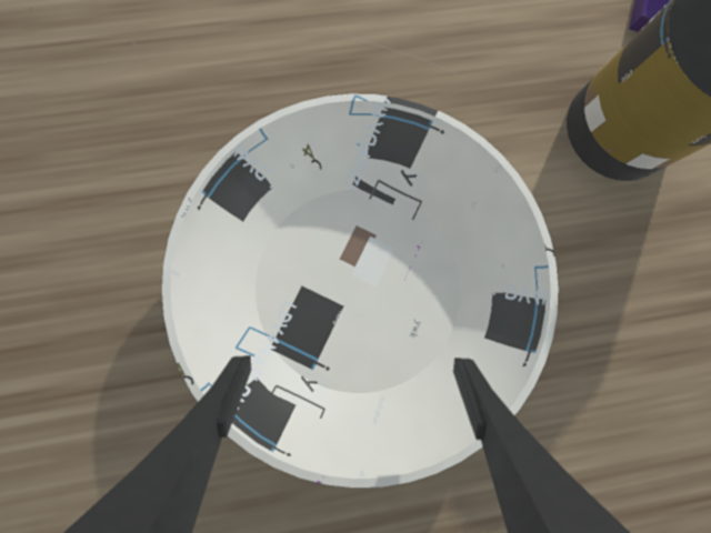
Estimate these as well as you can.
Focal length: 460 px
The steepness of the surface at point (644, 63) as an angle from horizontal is 90°.
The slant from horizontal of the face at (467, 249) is 40°.
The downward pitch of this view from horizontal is 80°.
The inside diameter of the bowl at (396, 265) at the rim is 12.6 cm.
